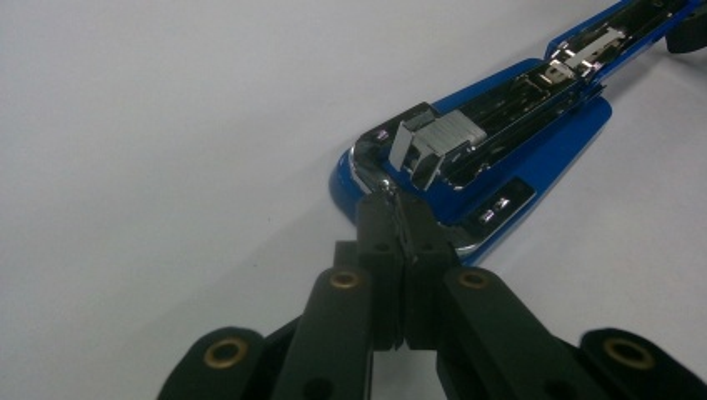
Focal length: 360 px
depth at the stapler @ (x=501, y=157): 11.4 centimeters
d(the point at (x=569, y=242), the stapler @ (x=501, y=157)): 4.7 centimeters
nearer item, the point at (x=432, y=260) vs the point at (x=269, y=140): the point at (x=432, y=260)
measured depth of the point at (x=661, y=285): 12.8 centimeters
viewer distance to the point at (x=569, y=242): 13.2 centimeters
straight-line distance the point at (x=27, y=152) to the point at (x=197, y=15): 9.5 centimeters
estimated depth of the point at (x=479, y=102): 11.7 centimeters
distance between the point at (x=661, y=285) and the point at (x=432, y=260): 11.2 centimeters
